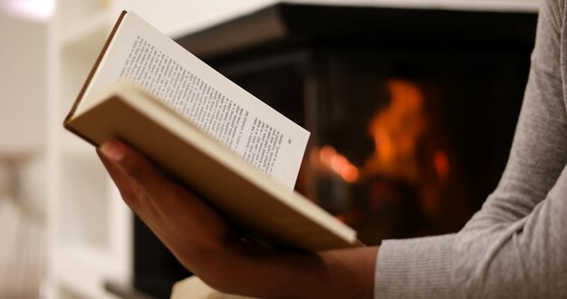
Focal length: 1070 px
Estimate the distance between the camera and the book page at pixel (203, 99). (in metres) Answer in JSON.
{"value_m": 0.719}
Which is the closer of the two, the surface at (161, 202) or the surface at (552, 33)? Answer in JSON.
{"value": "surface at (161, 202)"}
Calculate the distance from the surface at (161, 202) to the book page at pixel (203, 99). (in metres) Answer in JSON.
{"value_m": 0.096}
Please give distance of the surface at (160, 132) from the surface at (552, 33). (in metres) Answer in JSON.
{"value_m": 0.367}
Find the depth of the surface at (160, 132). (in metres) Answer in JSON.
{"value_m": 0.603}
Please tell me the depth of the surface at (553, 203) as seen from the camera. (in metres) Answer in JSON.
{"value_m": 0.740}
